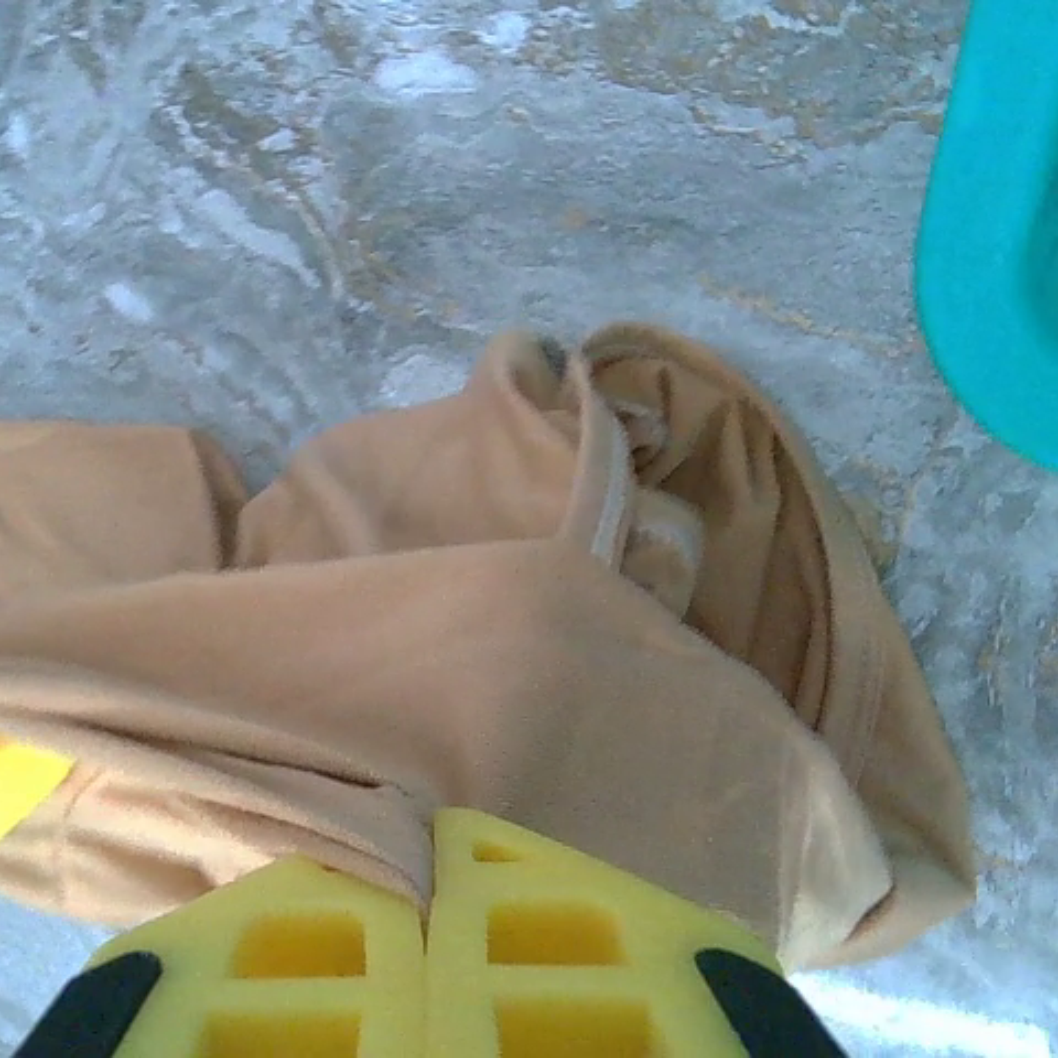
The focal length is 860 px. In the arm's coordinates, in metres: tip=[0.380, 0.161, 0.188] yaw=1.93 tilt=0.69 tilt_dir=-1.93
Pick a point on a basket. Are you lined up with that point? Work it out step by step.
Basket: at (1032, 243)
Going straight down, the gripper lands at: (742, 651)
Error right in the image ~ 0.059 m
Error up in the image ~ 0.074 m
Image right, in the arm's axes = (cos(yaw), sin(yaw)) = (cos(1.93), sin(1.93)) = (-0.352, 0.936)
Image up, in the arm's axes = (-sin(yaw), cos(yaw)) = (-0.936, -0.352)
Move = error right * image right + error up * image up = 0.059 * (-0.352, 0.936) + 0.074 * (-0.936, -0.352) = (-0.090, 0.029) m
Goal = tip + move = (0.380, 0.161) + (-0.090, 0.029) = (0.290, 0.190) m
Length of the move = sqrt((-0.090)**2 + 0.029**2) = 0.095 m
Lined up (within 0.02 m)? 0.095 >= 0.02, so no
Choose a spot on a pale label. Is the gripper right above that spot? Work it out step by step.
Pale label: at (660, 530)
Going straight down, the gripper lands at: (742, 651)
Error right in the image ~ -0.016 m
Error up in the image ~ 0.033 m
Image right, in the arm's axes = (cos(yaw), sin(yaw)) = (cos(1.93), sin(1.93)) = (-0.352, 0.936)
Image up, in the arm's axes = (-sin(yaw), cos(yaw)) = (-0.936, -0.352)
Move = error right * image right + error up * image up = -0.016 * (-0.352, 0.936) + 0.033 * (-0.936, -0.352) = (-0.025, -0.027) m
Goal = tip + move = (0.380, 0.161) + (-0.025, -0.027) = (0.355, 0.134) m
Length of the move = sqrt((-0.025)**2 + (-0.027)**2) = 0.037 m
Lined up (within 0.02 m)? 0.037 >= 0.02, so no
